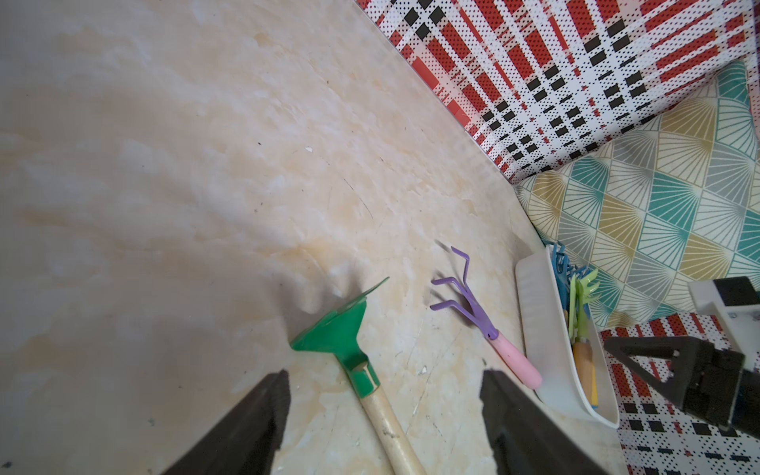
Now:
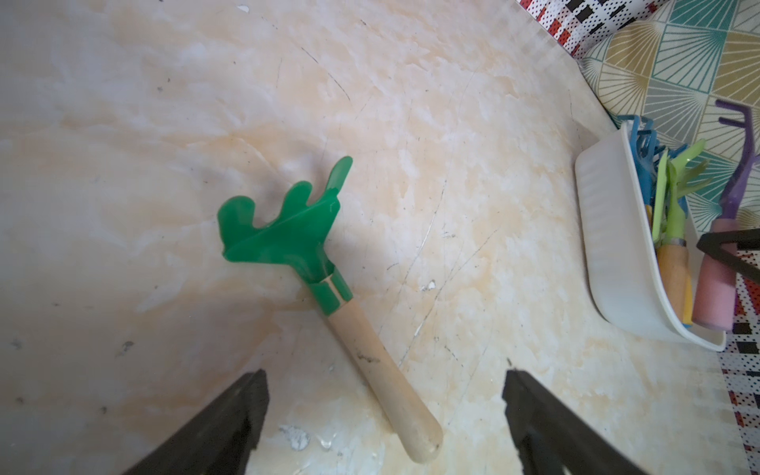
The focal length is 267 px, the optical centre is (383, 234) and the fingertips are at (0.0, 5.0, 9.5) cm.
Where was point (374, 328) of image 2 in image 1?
[392, 409]
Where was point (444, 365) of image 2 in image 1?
[433, 440]
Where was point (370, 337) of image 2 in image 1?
[392, 416]
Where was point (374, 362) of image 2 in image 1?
[395, 438]
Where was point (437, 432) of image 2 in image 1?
out of view
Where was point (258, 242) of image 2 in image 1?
[314, 336]
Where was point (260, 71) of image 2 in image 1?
[318, 197]
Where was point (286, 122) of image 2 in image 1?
[332, 236]
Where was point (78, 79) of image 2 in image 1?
[206, 204]
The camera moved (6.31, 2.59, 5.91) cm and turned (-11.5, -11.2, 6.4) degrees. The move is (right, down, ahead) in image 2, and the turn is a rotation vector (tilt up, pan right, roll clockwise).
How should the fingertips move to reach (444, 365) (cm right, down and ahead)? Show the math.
In image 1: (433, 440)
Lens distortion: small
Corrected for the turn = (433, 440) rotated by (11.5, 11.2, -6.4) degrees = (499, 366)
Shift in x = 499 − 444 = 55 px
Pixels from centre = 499 − 383 = 116 px
Depth = (focal length × move right − pixels from centre × move ahead) / shift = (267 × 6.31 − 116 × 5.91) / 55 = (1684.77 − 685.56) / 55 = 999.21 / 55 = 18.2 cm
Right of the camera ≈ 4.1 cm
Down from the camera ≈ 8.3 cm
Offset = (right, down, depth) − fingertips = (4.1, 8.3, 18.2) − (0.0, 5.0, 9.5) = (4.1, 3.3, 8.7) cm
Is that point where the fingertips would close? no
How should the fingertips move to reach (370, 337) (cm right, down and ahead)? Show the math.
In image 1: (392, 416)
Lens distortion: small
Corrected for the turn = (392, 416) rotated by (11.5, 11.2, -6.4) degrees = (458, 346)
Shift in x = 458 − 370 = 88 px
Pixels from centre = 458 − 383 = 75 px
Depth = (focal length × move right − pixels from centre × move ahead) / shift = (267 × 6.31 − 75 × 5.91) / 88 = (1684.77 − 443.25) / 88 = 1241.52 / 88 = 14.1 cm
Right of the camera ≈ -0.7 cm
Down from the camera ≈ 5.1 cm
Offset = (right, down, depth) − fingertips = (-0.7, 5.1, 14.1) − (0.0, 5.0, 9.5) = (-0.7, 0.1, 4.6) cm
Is that point where the fingertips would close? no
